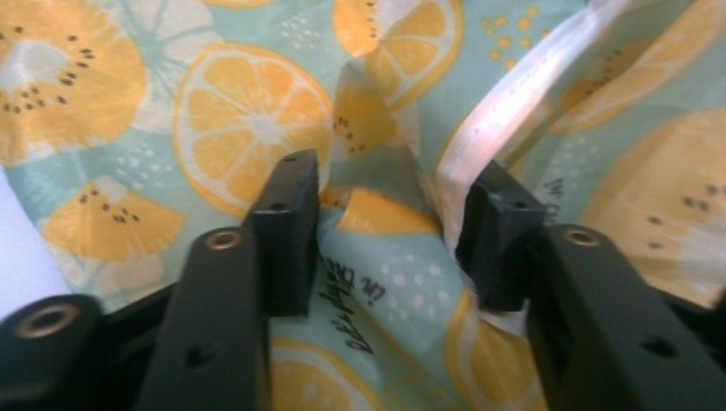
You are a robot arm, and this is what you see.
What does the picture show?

A black two-jaw gripper is positioned over crumpled, fruit-patterned material with a pale strip along it.

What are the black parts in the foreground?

The gripper's jaws

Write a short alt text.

Black gripper jaws over teal material printed with yellow and orange fruit slices.

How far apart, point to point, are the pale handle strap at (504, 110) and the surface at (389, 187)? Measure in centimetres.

approx 3.4 centimeters

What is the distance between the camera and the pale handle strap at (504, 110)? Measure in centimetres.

The camera is 8.4 centimeters from the pale handle strap at (504, 110).

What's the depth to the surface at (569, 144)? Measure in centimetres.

It's about 10.3 centimeters away.

